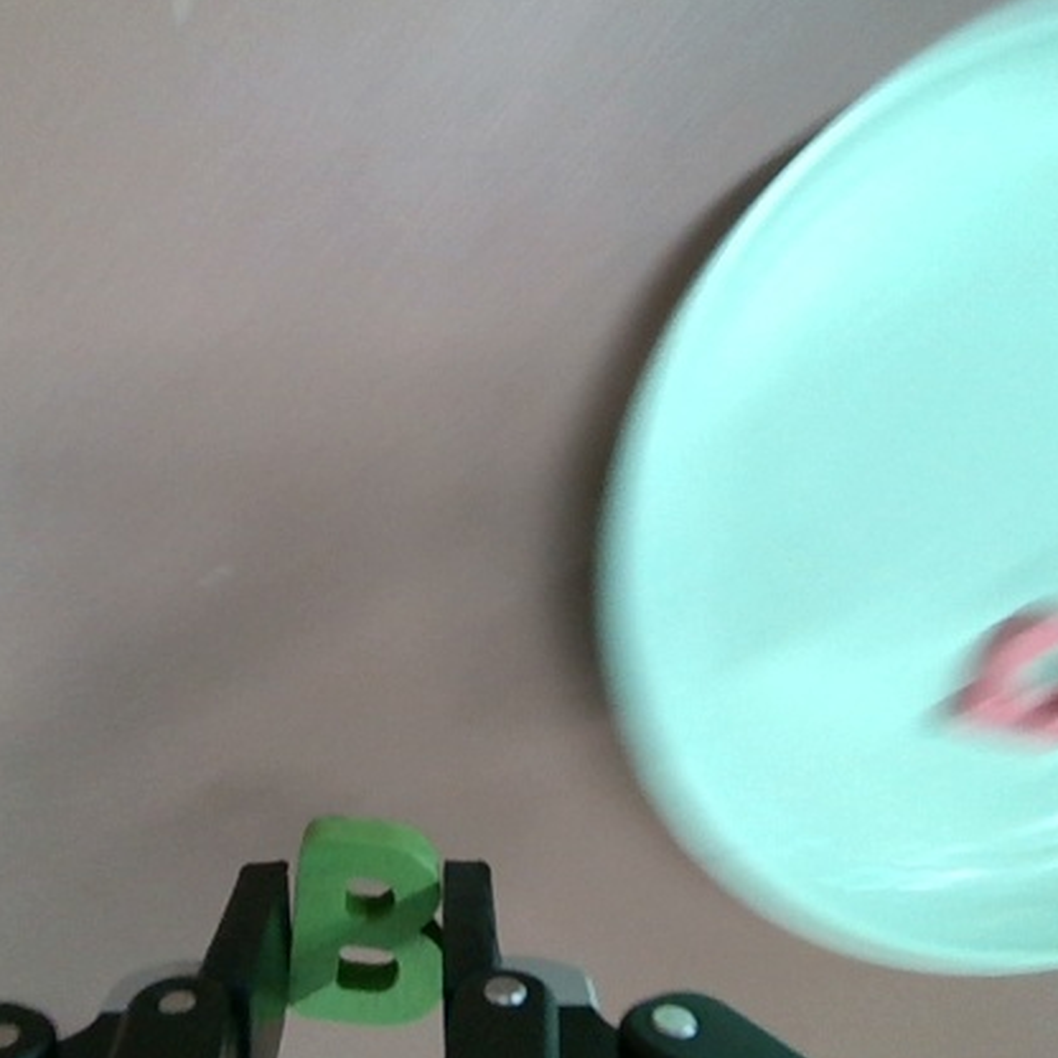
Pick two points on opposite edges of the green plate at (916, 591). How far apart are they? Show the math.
Real size ≈ 18.3 cm
Edges: (918, 59), (918, 967)
Size in pixels = 967 − 59 = 908 px
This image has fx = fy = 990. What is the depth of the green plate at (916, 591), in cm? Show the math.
Depth = focal length × real size / size in pixels = 990 × 18.3 / 908 = 20.0 cm
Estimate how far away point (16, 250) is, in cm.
18.7
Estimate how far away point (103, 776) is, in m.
0.218
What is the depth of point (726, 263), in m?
0.175
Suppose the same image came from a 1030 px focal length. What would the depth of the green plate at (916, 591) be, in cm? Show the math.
Depth = focal length × real size / size in pixels = 1030 × 18.3 / 908 = 20.8 cm
